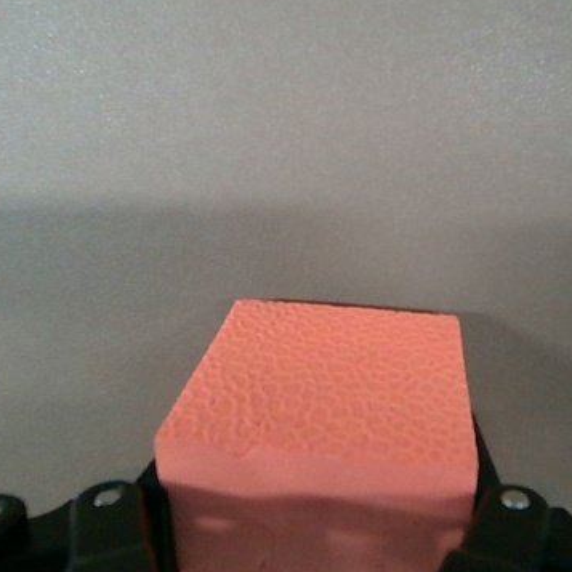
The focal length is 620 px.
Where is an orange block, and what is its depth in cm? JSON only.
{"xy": [319, 452], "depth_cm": 11.3}
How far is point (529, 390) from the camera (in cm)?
17.9
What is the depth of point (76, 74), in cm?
16.9
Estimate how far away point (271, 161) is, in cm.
17.1
